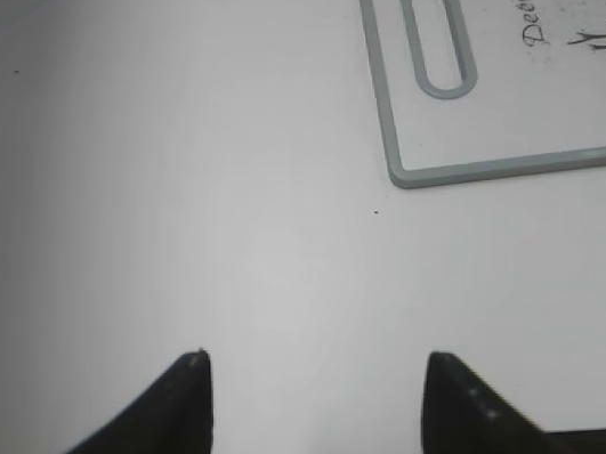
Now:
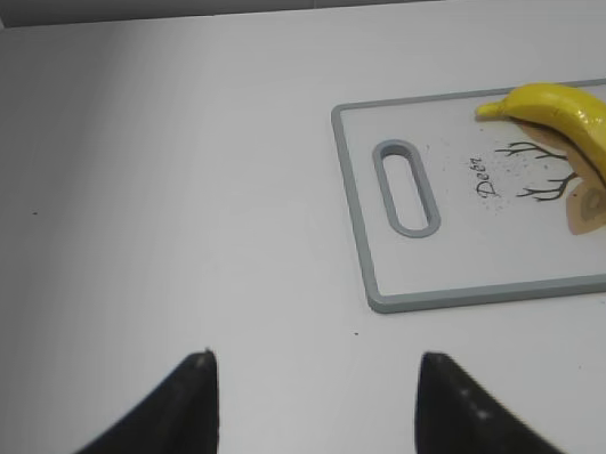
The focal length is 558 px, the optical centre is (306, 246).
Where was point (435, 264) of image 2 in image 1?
[467, 130]
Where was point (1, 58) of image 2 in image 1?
out of view
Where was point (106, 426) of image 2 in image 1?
[116, 311]
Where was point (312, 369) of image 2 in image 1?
[328, 251]
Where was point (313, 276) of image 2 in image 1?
[328, 146]
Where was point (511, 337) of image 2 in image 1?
[548, 214]
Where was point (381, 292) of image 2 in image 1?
[405, 166]
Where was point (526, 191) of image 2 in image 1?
[581, 36]
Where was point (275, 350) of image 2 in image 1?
[288, 231]
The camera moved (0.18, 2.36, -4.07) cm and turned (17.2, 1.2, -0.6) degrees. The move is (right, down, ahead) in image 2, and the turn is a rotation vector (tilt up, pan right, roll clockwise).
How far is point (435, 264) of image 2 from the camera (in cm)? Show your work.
In image 1: (467, 130)
Lens distortion: small
Without the rotation = (467, 130) rotated by (-17.2, -1.2, 0.6) degrees = (452, 301)
Shift in y = 301 − 264 = 37 px
Pixels from centre = 301 − 246 = 55 px
Depth = (focal length × move down − pixels from centre × move ahead) / shift = (558 × 2.36 − 55 × (-4.07)) / 37 = (1316.88 − (-223.85)) / 37 = 1540.73 / 37 = 41.6 cm
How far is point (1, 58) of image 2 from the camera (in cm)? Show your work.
In image 1: out of view, so can't triangulate
Depth by eye ≈ 61.0 cm
